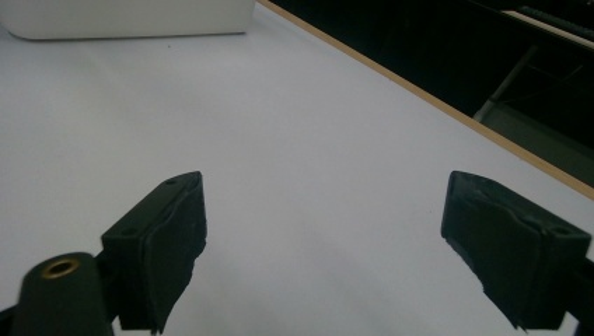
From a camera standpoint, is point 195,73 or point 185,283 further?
point 195,73

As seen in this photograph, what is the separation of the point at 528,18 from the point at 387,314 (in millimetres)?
1320

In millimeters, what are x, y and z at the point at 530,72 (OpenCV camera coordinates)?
(1079, -442, 1394)

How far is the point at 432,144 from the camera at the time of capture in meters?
0.337

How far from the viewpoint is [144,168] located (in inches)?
7.93

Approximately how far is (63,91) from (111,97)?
0.106 feet

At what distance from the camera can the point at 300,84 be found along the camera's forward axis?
0.357m

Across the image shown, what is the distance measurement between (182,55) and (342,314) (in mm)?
303

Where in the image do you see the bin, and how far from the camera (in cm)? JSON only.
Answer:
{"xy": [126, 17], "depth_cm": 30.8}

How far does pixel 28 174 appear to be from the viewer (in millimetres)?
174

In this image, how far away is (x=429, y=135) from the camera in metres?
0.353

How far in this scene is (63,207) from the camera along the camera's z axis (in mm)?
165

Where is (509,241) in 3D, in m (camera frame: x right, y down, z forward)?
(0.049, 0.017, 0.070)

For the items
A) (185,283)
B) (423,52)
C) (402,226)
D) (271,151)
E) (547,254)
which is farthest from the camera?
(423,52)

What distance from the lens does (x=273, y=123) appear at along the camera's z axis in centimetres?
28.2

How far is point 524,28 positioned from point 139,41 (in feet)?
3.419

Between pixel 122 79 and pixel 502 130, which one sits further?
pixel 502 130

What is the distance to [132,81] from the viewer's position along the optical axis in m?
0.270
